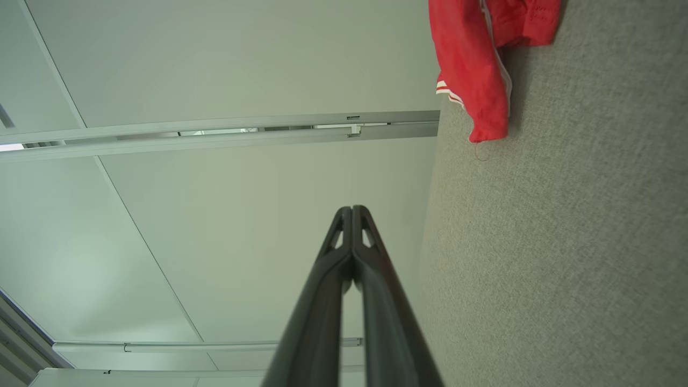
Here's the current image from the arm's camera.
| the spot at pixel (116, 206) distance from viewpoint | 55 centimeters. |
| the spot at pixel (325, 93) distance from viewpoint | 46 centimeters. |
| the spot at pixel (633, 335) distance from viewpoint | 12 centimeters. |
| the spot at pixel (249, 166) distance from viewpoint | 51 centimeters. |
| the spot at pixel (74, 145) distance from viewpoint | 52 centimeters. |
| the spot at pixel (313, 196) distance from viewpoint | 55 centimeters. |
